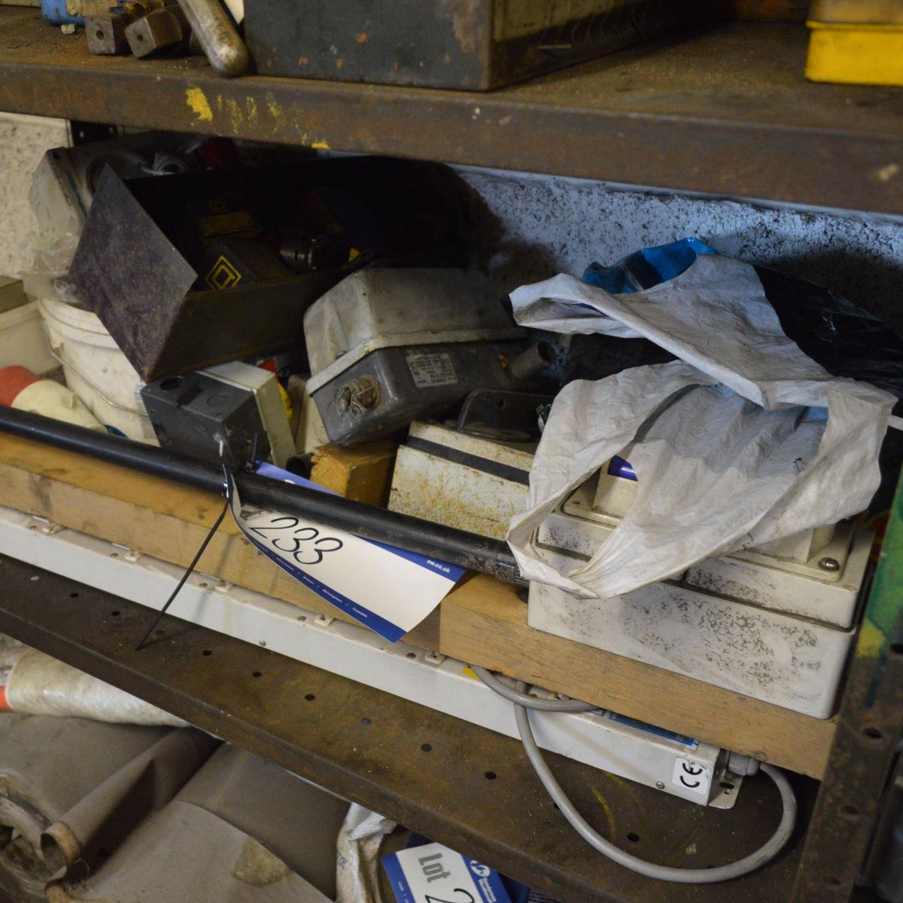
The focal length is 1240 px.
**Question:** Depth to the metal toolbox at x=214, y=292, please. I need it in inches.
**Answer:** 51.4 in

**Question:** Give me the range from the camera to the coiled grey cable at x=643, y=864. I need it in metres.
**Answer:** 1.042 m

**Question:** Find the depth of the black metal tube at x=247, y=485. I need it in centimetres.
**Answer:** 127.6 cm

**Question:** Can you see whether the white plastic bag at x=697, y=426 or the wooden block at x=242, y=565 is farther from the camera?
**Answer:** the wooden block

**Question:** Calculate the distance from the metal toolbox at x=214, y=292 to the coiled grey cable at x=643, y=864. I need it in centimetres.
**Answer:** 69.3 cm

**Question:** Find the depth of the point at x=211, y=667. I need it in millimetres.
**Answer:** 1305 mm

